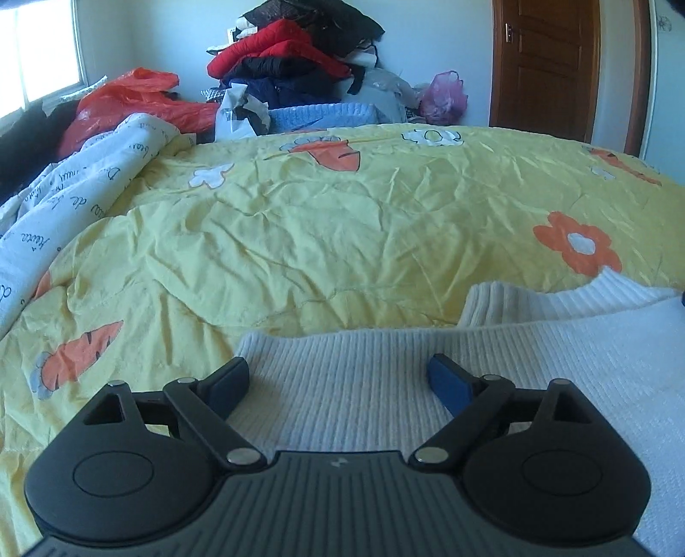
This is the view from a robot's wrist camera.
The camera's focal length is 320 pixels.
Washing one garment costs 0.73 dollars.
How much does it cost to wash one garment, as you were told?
Washing one garment costs 0.73 dollars.
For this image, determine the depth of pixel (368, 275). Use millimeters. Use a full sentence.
The depth of pixel (368, 275) is 218 millimeters.
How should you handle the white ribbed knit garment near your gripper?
Grip gently, without stretching the knit
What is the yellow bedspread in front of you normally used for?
It is used to cover a bed.
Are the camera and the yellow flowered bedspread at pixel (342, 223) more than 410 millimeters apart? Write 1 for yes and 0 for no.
0
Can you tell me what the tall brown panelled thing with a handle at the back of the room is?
A wooden door
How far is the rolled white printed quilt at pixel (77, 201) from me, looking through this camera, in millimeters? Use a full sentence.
The rolled white printed quilt at pixel (77, 201) appears at a camera distance of 268 millimeters.
